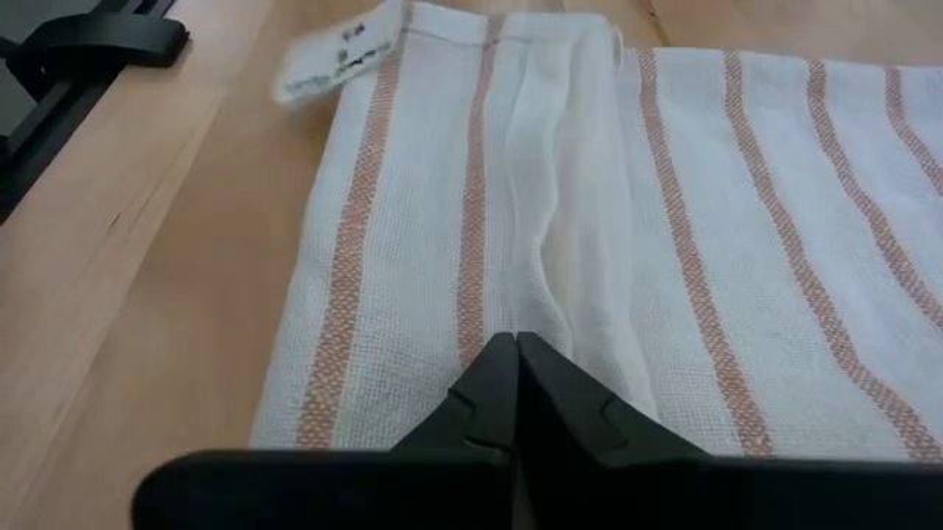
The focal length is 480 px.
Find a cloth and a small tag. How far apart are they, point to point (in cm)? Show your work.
Cloth: pixel (656, 205), depth ≈ 15.1 cm
Small tag: pixel (339, 52), depth ≈ 18.1 cm
Gap in the image plane ≈ 12.6 cm
Depth gap = 18.1 - 15.1 = 3.0 cm
Straight-line distance = √(gap in the image plane² + depth gap²) = √(12.6² + 3.0²) = 13.0 cm
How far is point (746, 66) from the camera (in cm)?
18.7
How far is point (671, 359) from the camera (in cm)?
12.1
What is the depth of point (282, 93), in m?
0.18
